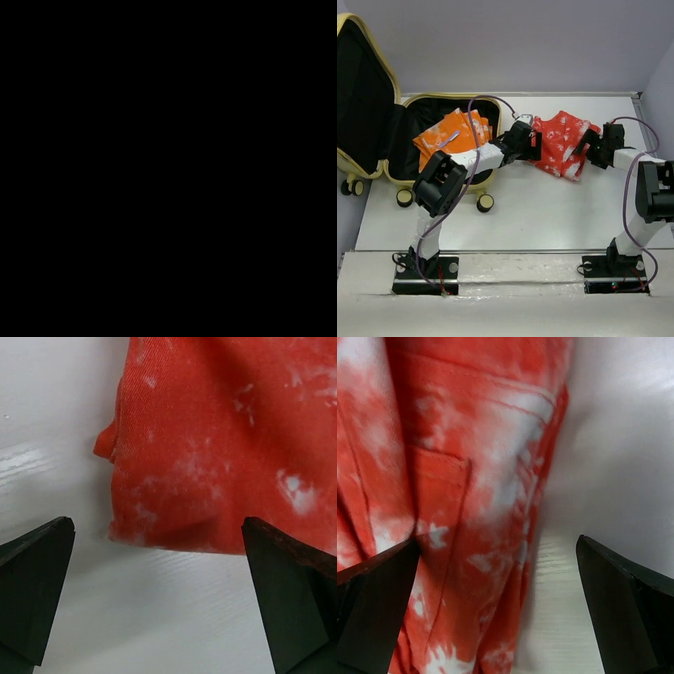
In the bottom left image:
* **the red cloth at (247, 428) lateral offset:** Right by 4.8 cm.
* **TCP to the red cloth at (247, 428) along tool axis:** 4.8 cm.
